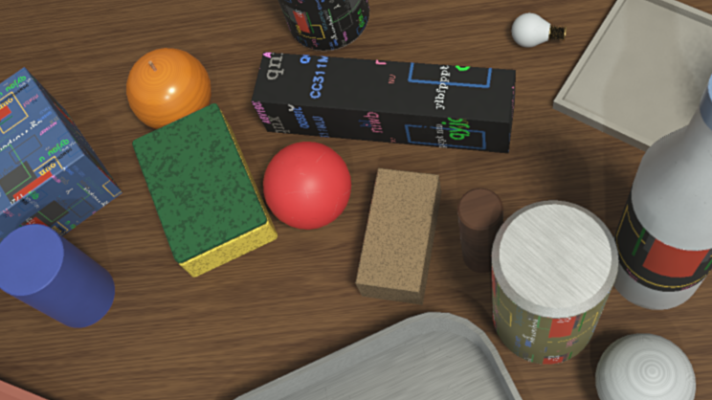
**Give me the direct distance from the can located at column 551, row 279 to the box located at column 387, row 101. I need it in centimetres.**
20 centimeters

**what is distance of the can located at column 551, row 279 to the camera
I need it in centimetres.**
45 centimeters

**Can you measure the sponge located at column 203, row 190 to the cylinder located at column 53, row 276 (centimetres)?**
12 centimeters

